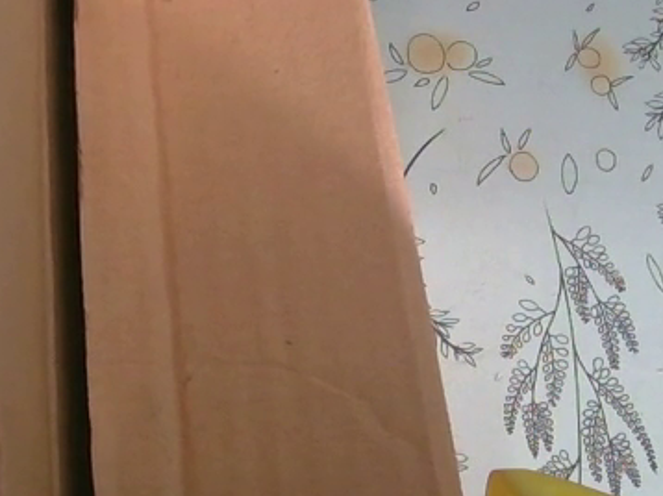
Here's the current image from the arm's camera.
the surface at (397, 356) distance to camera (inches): 3.1
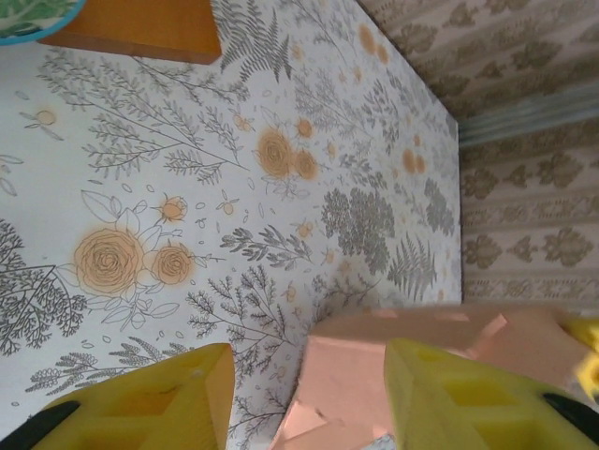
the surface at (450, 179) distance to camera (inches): 26.7
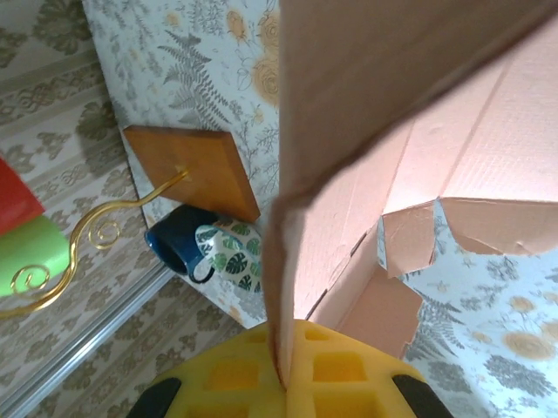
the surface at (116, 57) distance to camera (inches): 16.4
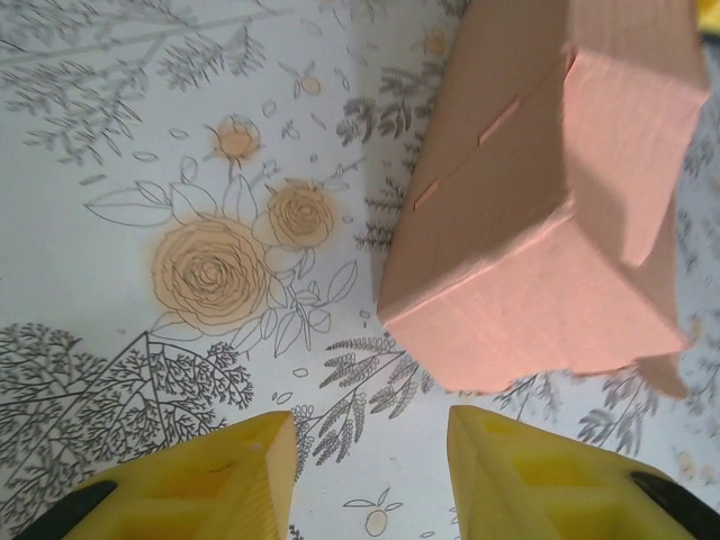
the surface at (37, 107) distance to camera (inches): 5.6
